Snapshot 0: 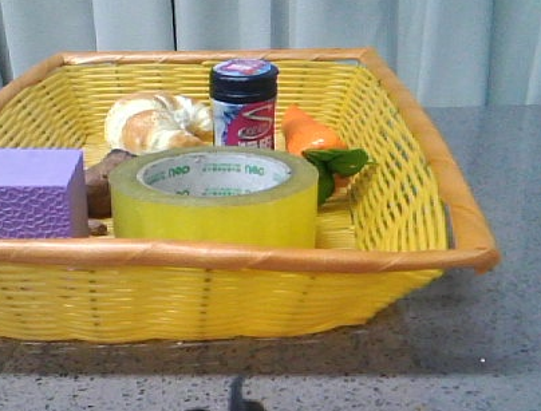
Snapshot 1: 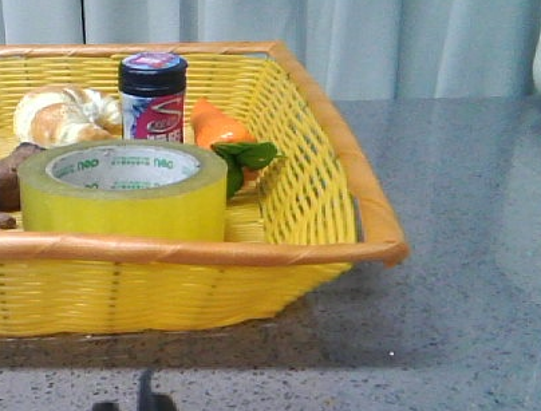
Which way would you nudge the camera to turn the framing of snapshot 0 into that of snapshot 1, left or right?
right
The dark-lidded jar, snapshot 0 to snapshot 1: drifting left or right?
left
